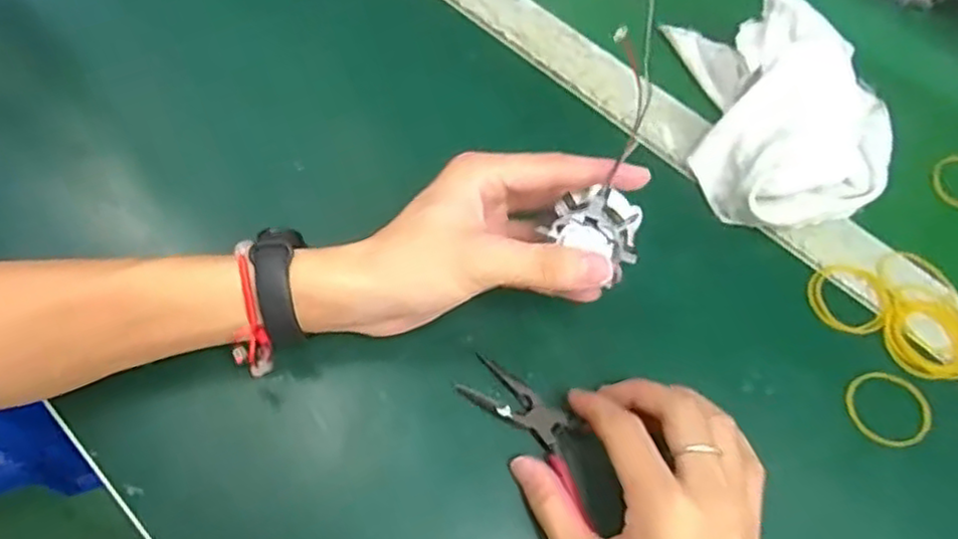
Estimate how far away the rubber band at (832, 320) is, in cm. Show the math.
Opposite edges: (808, 303), (881, 303)
Actual span ≈ 3.9 cm
Apparent span = 881 - 808 = 73 px
Focal length ≈ 690 px
Depth = focal length × actual span / apparent span = 690 × 3.9 / 73 = 36.9 cm
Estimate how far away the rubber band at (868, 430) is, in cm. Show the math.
Opposite edges: (845, 410), (931, 410)
Actual span ≈ 4.3 cm
Apparent span = 931 - 845 = 86 px
Depth = focal length × actual span / apparent span = 690 × 4.3 / 86 = 34.5 cm
